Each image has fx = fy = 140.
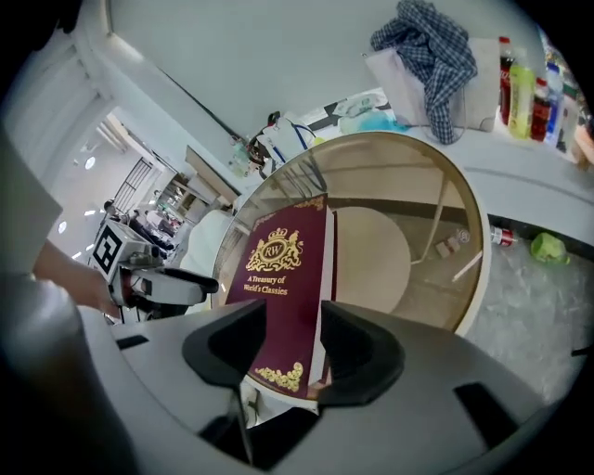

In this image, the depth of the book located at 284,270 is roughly 15.7 centimeters.
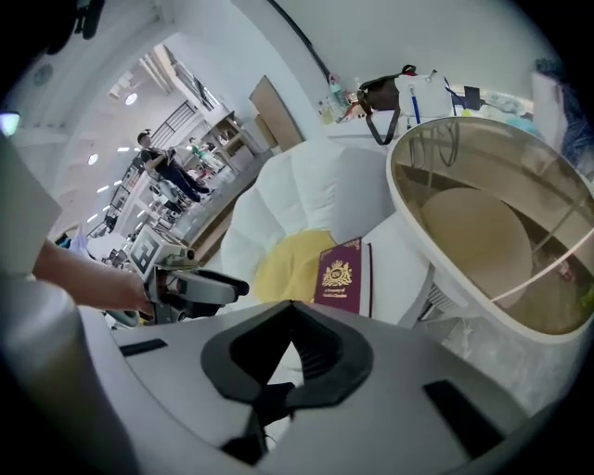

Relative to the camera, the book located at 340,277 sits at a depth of 30.9 centimeters.
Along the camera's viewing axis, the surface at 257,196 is 72.7 centimeters out.
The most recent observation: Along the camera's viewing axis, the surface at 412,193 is 28.4 centimeters out.
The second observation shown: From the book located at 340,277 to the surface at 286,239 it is 41.3 centimeters.
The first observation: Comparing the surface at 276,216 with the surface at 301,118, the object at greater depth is the surface at 301,118.
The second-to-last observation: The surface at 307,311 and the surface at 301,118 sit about 87.4 centimeters from each other.
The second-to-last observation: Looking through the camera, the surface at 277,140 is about 59.1 centimeters away.
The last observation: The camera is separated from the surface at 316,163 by 50.7 centimeters.
